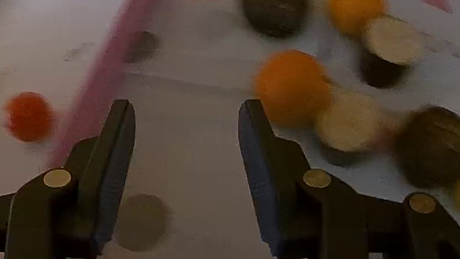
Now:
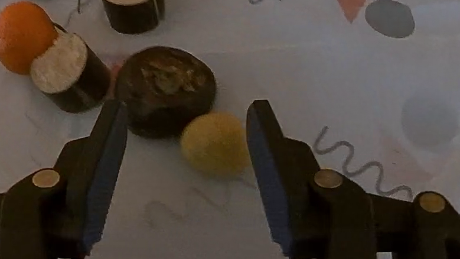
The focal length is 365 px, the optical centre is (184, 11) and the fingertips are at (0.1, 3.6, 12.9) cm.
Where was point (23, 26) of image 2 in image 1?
[302, 78]
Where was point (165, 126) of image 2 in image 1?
[444, 177]
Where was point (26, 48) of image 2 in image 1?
[307, 102]
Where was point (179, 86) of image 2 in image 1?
out of view
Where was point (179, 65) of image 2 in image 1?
[455, 125]
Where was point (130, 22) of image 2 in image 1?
[380, 77]
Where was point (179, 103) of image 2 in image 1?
[458, 157]
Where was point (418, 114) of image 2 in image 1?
out of view
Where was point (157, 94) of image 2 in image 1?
[441, 150]
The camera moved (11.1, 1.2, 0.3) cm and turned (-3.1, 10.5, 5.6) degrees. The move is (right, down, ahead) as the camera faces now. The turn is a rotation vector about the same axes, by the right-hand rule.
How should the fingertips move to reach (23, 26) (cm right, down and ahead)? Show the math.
Same point in image 1: (302, 78)
Lens distortion: too large to triangulate
Estimated depth ≈ 17.2 cm
Right of the camera ≈ -8.2 cm
Down from the camera ≈ 0.7 cm
From the fingertips = (right, down, depth) - fingertips = (-8.2, 0.7, 17.2) - (0.1, 3.6, 12.9) = (-8.3, -2.9, 4.3) cm
Between the fingers? no
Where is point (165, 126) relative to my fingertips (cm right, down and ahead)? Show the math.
Same point in image 1: (444, 177)
Lens distortion: too large to triangulate
Estimated depth ≈ 14.6 cm
Right of the camera ≈ -0.8 cm
Down from the camera ≈ 4.8 cm
From the fingertips = (right, down, depth) - fingertips = (-0.8, 4.8, 14.6) - (0.1, 3.6, 12.9) = (-0.9, 1.2, 1.7) cm
Between the fingers? maybe
